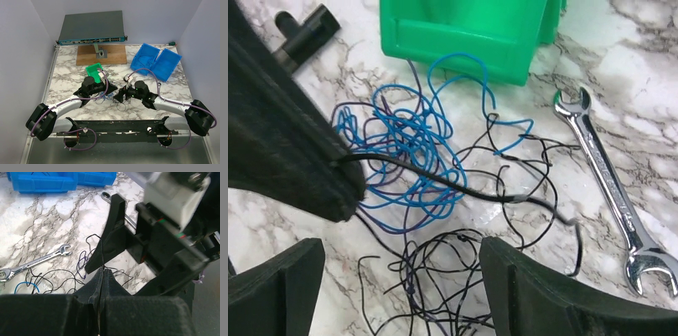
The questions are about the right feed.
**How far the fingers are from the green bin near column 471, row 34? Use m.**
About 0.161 m.

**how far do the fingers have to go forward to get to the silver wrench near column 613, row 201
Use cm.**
About 5.3 cm.

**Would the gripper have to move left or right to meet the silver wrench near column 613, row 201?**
Right.

